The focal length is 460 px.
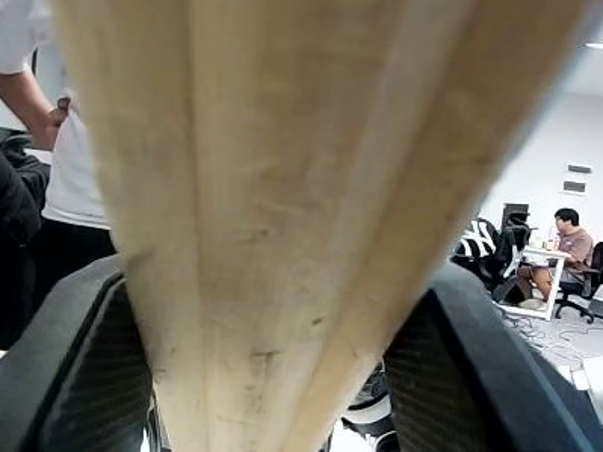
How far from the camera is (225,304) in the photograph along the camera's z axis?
0.208 ft

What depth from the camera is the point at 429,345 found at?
0.07 metres

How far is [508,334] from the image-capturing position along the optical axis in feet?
0.22

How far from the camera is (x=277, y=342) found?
70 millimetres

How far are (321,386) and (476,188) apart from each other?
4.8cm

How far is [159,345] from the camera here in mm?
73

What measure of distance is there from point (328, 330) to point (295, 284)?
0.01 metres

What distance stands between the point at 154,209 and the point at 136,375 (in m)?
0.04

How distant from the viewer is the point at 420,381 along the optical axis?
2.83 inches

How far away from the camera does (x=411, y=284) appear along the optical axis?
0.06 metres

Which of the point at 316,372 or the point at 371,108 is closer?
the point at 371,108

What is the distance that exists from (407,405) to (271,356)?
0.02 m

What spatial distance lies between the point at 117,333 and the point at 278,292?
26 mm

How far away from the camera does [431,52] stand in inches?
1.66

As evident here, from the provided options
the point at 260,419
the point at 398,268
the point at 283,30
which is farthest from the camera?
the point at 260,419

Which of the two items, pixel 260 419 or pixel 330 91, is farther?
pixel 260 419

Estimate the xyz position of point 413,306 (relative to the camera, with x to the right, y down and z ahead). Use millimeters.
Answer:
(17, 12, 71)

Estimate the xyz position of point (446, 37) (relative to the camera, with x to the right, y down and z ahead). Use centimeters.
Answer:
(1.2, -1.6, 4.2)

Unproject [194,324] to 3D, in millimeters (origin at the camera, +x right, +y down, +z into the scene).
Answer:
(-16, 15, 67)

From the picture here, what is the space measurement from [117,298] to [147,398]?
0.86 inches

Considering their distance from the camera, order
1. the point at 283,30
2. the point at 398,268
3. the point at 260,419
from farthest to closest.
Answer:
the point at 260,419, the point at 398,268, the point at 283,30

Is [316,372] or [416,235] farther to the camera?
[316,372]

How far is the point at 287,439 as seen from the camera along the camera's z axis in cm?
10.3
